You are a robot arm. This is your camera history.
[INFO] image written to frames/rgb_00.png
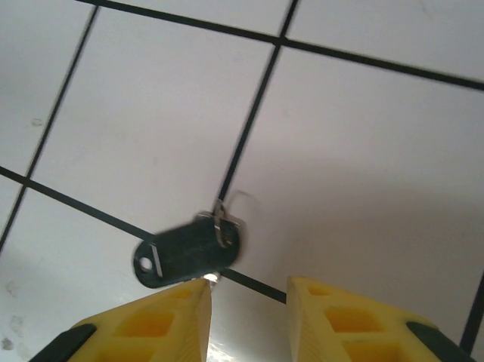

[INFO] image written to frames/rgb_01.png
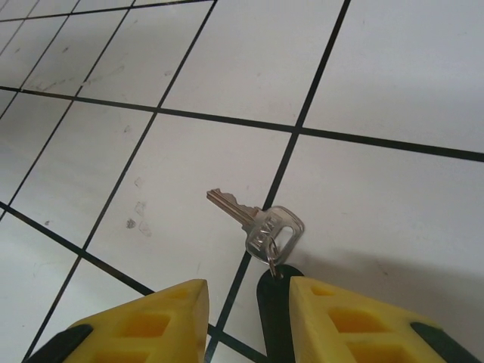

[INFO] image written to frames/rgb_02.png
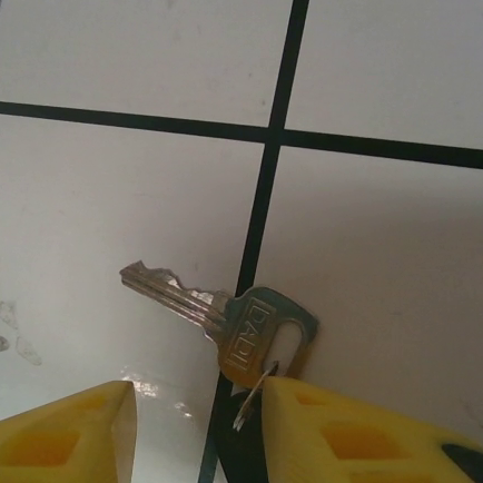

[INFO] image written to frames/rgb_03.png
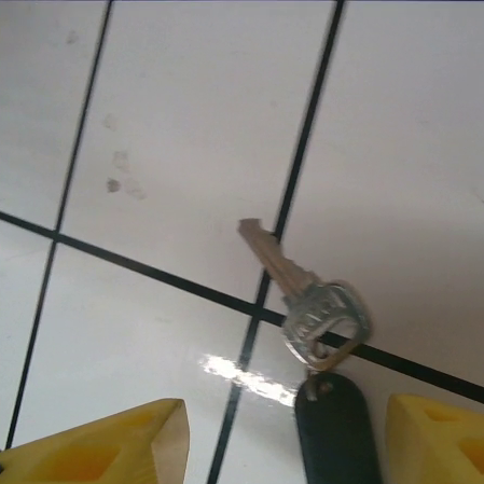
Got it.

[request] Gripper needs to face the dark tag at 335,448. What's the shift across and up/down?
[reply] Right 1.4 cm, down 2.4 cm
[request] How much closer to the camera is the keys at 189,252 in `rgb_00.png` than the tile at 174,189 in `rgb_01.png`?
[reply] 4.0 cm
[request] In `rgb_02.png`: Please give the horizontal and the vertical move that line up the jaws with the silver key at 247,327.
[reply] Right 1.2 cm, up 0.6 cm
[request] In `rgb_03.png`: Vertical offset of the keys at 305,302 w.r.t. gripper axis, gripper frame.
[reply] Up 0.5 cm
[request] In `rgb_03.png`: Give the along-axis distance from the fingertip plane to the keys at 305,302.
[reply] Around 4.0 cm
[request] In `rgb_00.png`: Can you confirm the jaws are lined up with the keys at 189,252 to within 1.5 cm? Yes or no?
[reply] No
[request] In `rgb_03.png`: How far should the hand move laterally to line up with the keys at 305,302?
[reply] Right 0.6 cm
